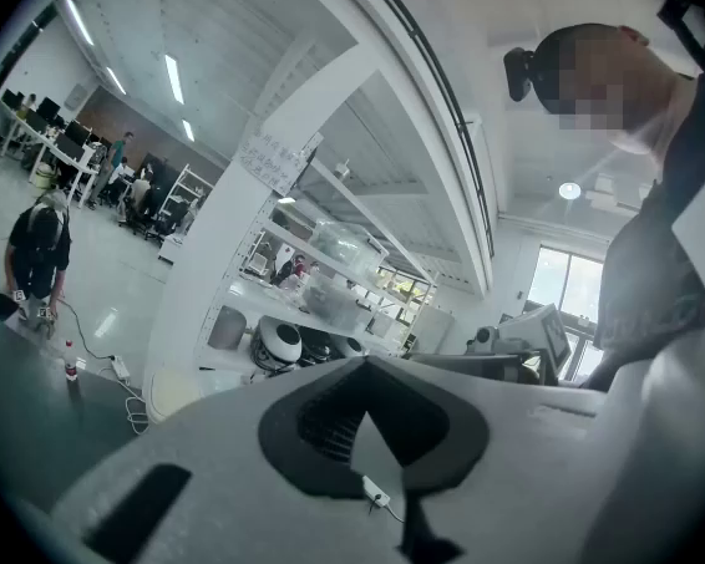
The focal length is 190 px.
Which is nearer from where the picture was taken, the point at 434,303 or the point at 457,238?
the point at 457,238

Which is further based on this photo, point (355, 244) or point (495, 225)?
point (495, 225)

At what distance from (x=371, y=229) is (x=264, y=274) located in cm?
472.1

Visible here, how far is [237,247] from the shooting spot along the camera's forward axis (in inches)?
30.26

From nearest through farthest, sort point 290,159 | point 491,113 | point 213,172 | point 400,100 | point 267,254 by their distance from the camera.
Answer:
1. point 290,159
2. point 400,100
3. point 491,113
4. point 213,172
5. point 267,254

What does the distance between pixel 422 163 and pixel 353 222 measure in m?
0.89

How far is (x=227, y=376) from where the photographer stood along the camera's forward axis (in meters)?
1.33

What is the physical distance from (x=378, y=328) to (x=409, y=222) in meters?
2.14

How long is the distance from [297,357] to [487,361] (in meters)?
1.28

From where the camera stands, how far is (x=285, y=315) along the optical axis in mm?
1126

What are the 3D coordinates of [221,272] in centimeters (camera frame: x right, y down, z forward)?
(-58.8, -3.6, 74.9)

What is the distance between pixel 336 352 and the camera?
5.610ft

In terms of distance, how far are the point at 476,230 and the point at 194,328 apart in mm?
3275

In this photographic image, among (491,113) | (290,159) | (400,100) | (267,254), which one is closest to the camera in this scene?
(290,159)

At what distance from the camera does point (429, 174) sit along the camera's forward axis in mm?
1622

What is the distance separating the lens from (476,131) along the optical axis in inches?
98.45

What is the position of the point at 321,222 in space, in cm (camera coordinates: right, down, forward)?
(-28.4, -54.8, 166.2)

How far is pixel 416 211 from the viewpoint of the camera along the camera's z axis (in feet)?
8.95

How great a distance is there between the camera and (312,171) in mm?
1025

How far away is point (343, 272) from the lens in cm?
128.5

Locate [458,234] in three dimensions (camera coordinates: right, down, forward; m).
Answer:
(1.495, -0.651, 2.358)

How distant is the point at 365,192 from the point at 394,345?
7.868ft
